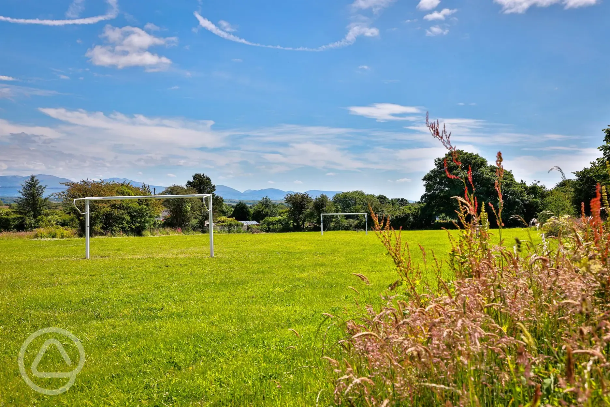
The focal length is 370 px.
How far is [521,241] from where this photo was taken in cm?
224

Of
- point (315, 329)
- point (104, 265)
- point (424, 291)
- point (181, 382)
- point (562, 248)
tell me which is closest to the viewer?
point (562, 248)

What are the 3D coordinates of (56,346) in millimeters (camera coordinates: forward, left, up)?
(4551, 3054, -1758)

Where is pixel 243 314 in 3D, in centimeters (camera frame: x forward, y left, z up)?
(557, 93, -167)

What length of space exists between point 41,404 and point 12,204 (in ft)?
140

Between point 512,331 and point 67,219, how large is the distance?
30.7 metres

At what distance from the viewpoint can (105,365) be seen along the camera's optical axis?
12.9ft

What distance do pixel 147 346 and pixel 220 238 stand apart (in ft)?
60.9

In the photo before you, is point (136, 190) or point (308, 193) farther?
point (308, 193)

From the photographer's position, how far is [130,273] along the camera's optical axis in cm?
966

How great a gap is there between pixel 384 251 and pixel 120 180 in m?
28.6

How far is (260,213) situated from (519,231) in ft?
138

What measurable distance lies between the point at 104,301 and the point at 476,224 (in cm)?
655

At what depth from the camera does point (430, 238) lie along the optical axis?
19.3 meters

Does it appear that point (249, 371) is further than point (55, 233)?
No

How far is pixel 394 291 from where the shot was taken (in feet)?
10.2

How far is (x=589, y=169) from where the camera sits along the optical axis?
24141 mm

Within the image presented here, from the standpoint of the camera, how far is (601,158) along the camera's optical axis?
20828 mm

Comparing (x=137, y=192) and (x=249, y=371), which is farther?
(x=137, y=192)

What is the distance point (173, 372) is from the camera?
3.72 m

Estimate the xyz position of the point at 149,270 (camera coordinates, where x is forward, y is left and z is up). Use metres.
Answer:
(10.01, 4.19, -1.80)

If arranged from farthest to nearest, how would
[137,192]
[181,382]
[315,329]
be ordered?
[137,192]
[315,329]
[181,382]

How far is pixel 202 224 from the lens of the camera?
114 ft
